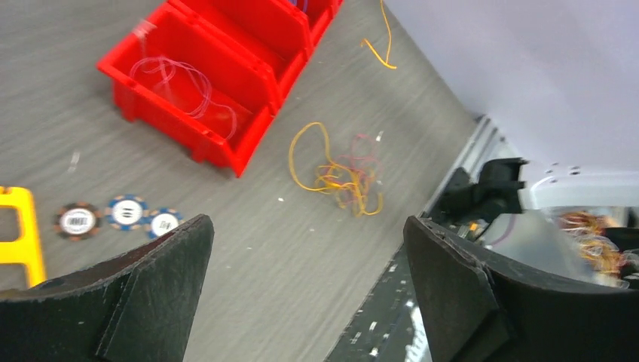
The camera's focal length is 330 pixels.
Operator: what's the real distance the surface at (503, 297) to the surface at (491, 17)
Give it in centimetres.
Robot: 75.9 cm.
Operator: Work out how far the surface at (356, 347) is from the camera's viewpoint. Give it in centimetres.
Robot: 44.5 cm.
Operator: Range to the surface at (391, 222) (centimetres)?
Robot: 54.3 cm.
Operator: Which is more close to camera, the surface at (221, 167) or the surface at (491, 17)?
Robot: The surface at (221, 167).
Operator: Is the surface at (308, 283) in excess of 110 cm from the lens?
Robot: No.
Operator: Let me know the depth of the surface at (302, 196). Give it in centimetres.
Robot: 47.5 cm.
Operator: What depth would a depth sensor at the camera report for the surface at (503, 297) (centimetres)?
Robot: 7.4 cm.
